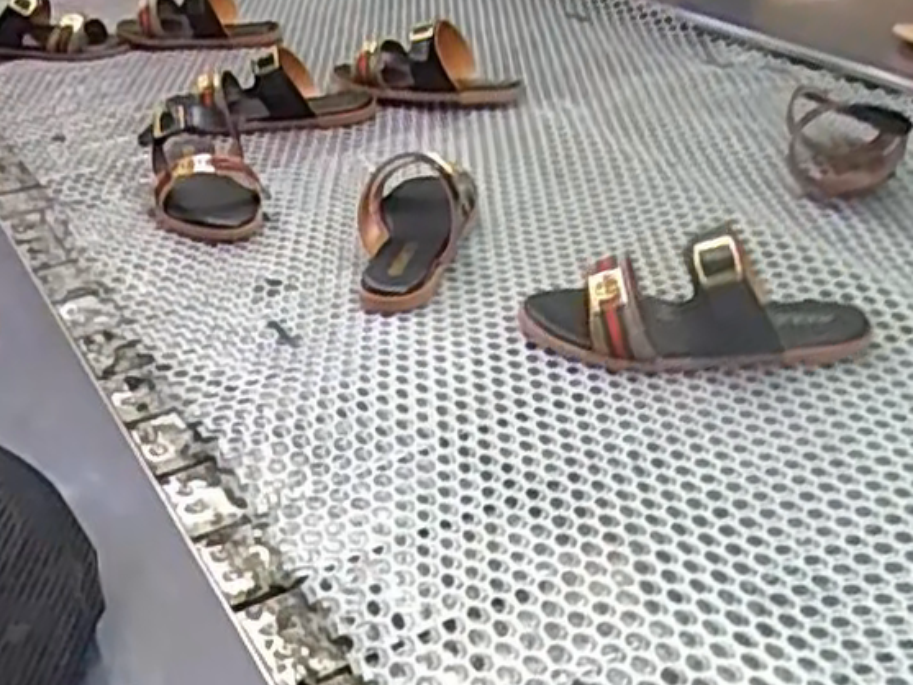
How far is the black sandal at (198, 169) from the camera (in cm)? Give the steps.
Opposite edges: (196, 95), (196, 241)
Real size ≈ 13.6 cm
Size in the image = 241 - 95 = 146 px
Focal length ≈ 1100 px
Depth = focal length * real size / size in the image = 1100 * 13.6 / 146 = 102.5 cm
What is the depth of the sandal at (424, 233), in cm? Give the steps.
Opposite edges: (438, 156), (367, 310)
Real size ≈ 13.7 cm
Size in the image = sqrt((438 - 367)^2 + (310 - 156)^2) = 170 px
Depth = focal length * real size / size in the image = 1100 * 13.7 / 170 = 88.6 cm
